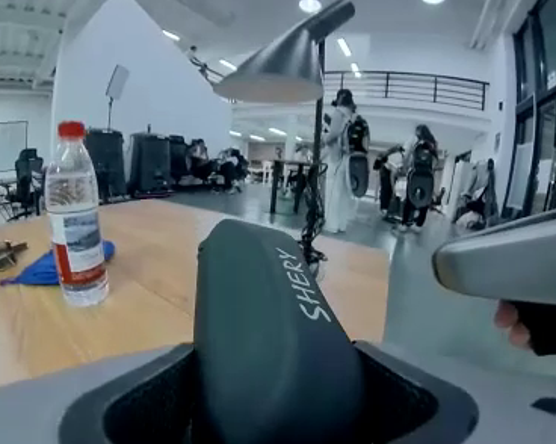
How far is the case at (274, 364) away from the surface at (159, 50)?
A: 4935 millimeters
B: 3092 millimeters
A
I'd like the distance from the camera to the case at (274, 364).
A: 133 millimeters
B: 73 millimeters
B
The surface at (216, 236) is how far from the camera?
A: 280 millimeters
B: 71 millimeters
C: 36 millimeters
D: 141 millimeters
D
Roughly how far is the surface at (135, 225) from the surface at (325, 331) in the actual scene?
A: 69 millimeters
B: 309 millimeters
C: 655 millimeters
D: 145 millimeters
C
